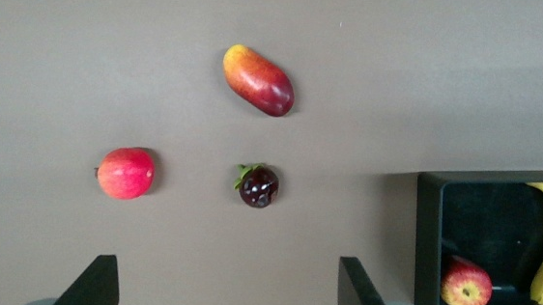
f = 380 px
The camera's distance to the apple comes out to 50.5 cm.
The camera's distance to the oblong red-and-yellow mango comes out to 51.4 cm.
The camera's distance to the small dark round fruit at (258,185) comes out to 53.4 cm.
The camera's distance to the plain pinkish-red round fruit at (126,173) comes out to 52.9 cm.
The real-world distance between the apple at (466,285) and the oblong red-and-yellow mango at (259,80) is approximately 39.7 cm.
The real width of the small dark round fruit at (258,185) is roughly 6.0 cm.
